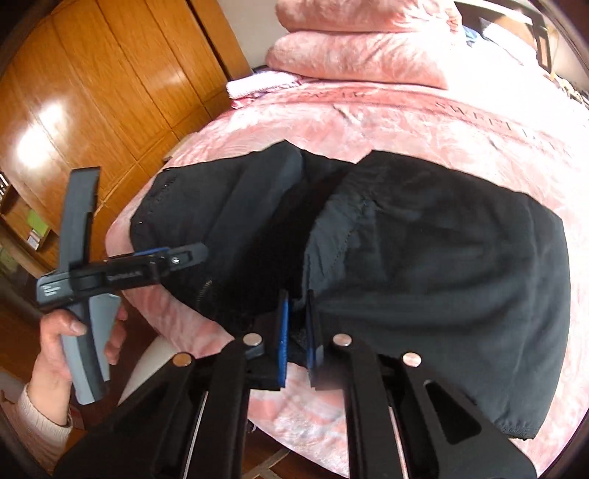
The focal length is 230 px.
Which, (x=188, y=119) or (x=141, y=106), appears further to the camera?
(x=188, y=119)

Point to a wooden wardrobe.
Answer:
(91,92)

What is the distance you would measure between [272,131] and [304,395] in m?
0.47

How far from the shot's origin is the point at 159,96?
1.23m

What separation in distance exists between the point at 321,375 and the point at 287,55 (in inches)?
32.57

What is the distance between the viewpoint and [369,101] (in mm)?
414

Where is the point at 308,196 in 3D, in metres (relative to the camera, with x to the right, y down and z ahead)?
(0.014, -0.051, 0.250)

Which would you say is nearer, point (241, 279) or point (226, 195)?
point (241, 279)

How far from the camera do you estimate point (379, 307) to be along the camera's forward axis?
156 mm

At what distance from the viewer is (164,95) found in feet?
4.13

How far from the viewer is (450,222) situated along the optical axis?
0.18 meters

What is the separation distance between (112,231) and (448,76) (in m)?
0.99

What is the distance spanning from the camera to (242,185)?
0.901 ft

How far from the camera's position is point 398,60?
0.39 metres

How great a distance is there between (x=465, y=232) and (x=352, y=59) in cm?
57.7

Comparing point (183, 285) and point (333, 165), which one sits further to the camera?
point (333, 165)

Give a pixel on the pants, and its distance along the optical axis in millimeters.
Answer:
(441, 265), 158 millimeters

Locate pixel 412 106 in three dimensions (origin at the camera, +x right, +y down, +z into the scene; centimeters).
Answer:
(24.0, -27.9, 35.7)

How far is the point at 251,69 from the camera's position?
182.1 cm
